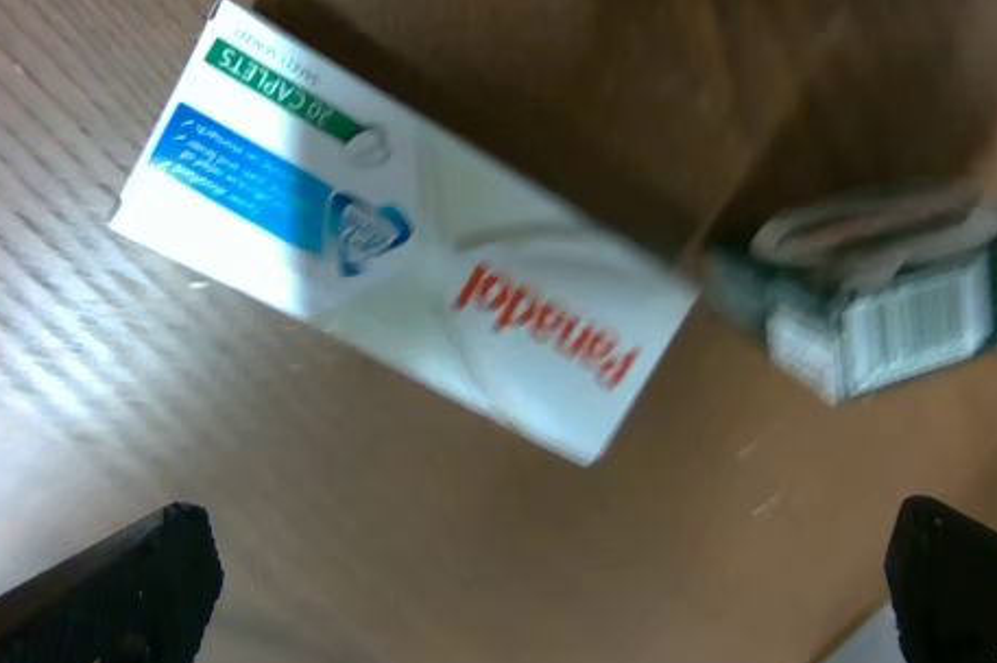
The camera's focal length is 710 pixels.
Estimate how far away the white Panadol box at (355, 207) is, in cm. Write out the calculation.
Real span ≈ 12.1 cm
Endpoints: (164, 112), (658, 359)
Apparent span = sqrt((658 - 164)^2 + (359 - 112)^2) = 552 px
Depth = focal length * real span / apparent span = 710 * 12.1 / 552 = 15.6 cm
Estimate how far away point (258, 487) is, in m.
0.187
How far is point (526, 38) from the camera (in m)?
0.173
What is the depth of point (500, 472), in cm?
20.3
